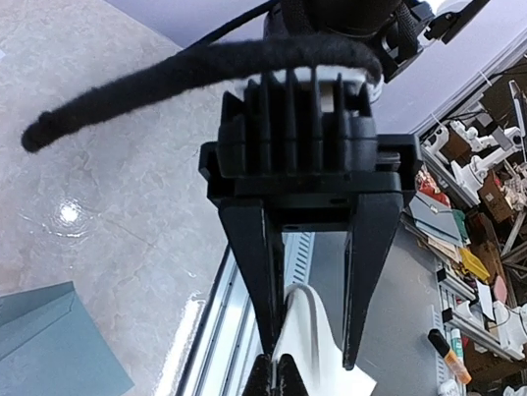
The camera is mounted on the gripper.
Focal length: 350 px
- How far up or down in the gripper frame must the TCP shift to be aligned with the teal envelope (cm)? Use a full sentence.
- On the wrist cam picture, the teal envelope is away from where the fingers aim, vertically, by 14.6 cm down.
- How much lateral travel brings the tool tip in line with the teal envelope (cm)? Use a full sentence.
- The left-right offset of the teal envelope with respect to the end effector is 22.2 cm to the left.
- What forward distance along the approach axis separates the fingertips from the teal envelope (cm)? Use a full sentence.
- Looking down the gripper's axis, the fingertips are behind the teal envelope by 8.4 cm.
